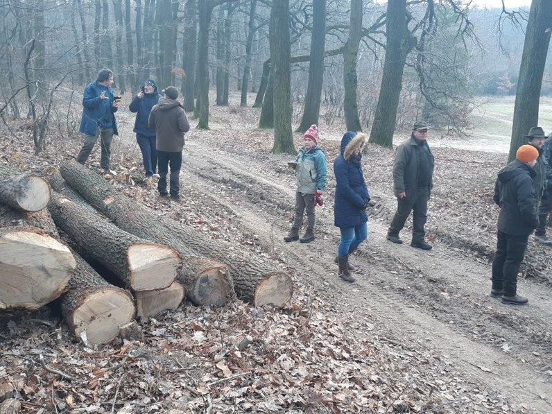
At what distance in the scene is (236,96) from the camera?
4291 cm

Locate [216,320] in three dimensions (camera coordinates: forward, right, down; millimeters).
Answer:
(5035, -633, 1201)

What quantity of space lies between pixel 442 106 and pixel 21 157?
72.6 ft

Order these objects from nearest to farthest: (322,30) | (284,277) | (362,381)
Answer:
(362,381) → (284,277) → (322,30)

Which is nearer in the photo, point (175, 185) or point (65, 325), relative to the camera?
point (65, 325)

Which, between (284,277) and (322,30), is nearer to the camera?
(284,277)

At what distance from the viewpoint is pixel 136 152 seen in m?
13.1

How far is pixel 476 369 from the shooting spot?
5391 mm

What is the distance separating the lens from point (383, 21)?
19500 millimetres

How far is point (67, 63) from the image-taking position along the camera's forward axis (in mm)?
17328

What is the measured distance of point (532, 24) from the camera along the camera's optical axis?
11070mm

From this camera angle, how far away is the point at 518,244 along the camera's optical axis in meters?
6.78

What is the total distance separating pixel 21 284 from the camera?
4336 mm

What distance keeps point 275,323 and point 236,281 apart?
28.5 inches

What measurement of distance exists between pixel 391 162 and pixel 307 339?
10.7 metres

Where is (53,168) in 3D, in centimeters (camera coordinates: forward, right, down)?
(939, -438, -75)

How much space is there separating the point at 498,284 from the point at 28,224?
21.0ft

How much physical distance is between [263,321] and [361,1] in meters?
15.9

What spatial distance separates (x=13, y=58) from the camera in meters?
15.5

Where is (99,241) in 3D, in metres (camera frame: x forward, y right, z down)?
(5.42, -2.01, 0.39)

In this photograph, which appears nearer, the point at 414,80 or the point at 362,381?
the point at 362,381

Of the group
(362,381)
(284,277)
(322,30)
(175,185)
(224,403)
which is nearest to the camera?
(224,403)

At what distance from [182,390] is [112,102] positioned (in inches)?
297
